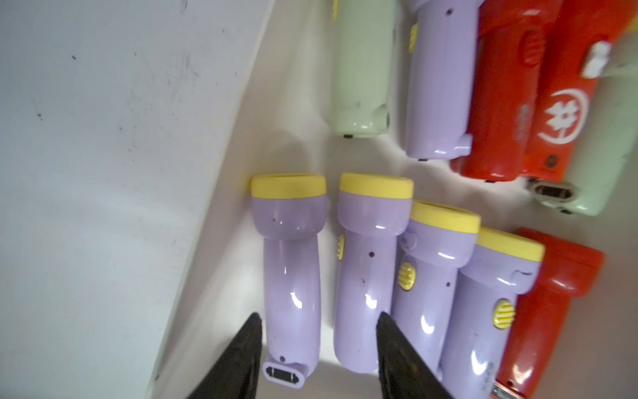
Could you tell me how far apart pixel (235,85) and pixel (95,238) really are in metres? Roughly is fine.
0.14 metres

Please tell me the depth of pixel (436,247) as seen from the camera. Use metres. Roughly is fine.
0.13 metres

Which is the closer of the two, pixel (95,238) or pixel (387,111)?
pixel (387,111)

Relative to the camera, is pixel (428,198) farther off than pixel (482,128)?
yep

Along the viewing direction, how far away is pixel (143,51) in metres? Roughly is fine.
0.15 metres

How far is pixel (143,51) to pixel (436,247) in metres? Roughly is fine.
0.22 metres

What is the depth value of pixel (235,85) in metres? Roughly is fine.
0.15 metres

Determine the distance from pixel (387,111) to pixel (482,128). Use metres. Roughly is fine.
0.07 metres

